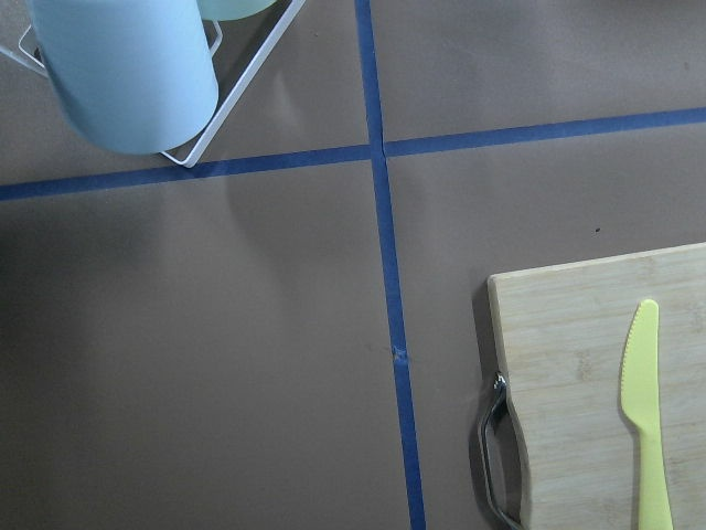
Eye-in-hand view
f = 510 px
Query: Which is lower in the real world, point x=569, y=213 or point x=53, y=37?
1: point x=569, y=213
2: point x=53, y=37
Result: 1: point x=569, y=213
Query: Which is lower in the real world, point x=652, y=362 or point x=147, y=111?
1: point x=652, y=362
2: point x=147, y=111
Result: 1: point x=652, y=362
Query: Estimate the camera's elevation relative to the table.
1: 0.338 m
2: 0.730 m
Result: 1: 0.338 m
